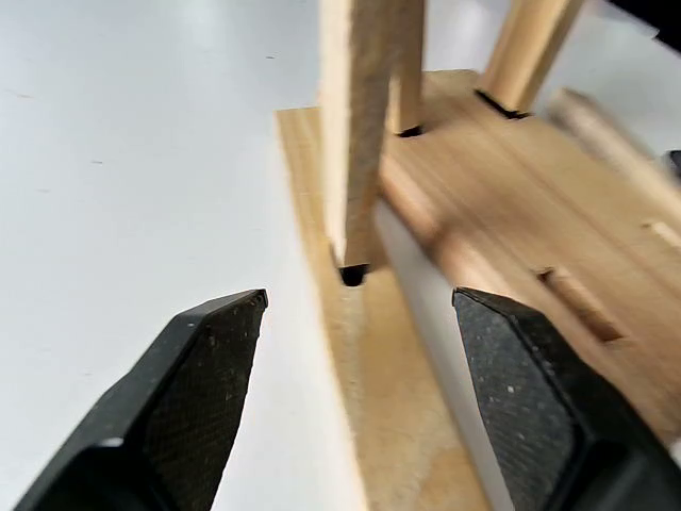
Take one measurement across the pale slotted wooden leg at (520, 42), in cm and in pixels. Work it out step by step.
True size ≈ 3.5 cm
Edges: (501, 33), (553, 59)
Size in pixels = √((553 − 501)² + (59 − 33)²) = 58 px
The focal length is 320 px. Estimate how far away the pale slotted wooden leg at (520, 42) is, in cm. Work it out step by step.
Distance = focal length × true size / size in pixels = 320 × 3.5 / 58 = 19.3 cm
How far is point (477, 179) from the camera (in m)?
0.170
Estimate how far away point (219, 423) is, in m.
0.070
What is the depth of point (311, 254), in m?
0.128
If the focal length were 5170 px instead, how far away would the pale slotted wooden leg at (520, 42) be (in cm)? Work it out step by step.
Distance = focal length × true size / size in pixels = 5170 × 3.5 / 58 = 312.0 cm
